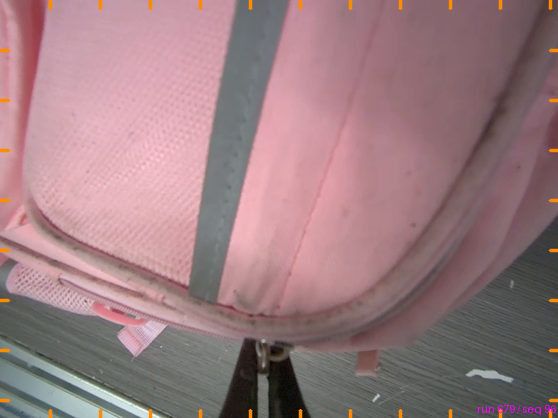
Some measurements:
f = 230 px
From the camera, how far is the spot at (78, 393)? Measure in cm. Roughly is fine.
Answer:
around 22cm
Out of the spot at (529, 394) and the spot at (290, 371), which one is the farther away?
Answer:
the spot at (529, 394)
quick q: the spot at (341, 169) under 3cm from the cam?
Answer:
no
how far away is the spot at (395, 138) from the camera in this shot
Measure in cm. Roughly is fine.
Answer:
around 6cm
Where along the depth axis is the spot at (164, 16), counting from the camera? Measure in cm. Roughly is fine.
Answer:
around 6cm
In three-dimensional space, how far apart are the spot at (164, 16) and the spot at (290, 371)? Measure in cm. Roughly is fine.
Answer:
around 10cm
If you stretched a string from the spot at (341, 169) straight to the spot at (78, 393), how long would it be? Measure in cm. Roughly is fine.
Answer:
around 32cm
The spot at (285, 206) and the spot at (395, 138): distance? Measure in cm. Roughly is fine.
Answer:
around 3cm
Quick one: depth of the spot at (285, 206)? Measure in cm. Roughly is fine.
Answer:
around 6cm
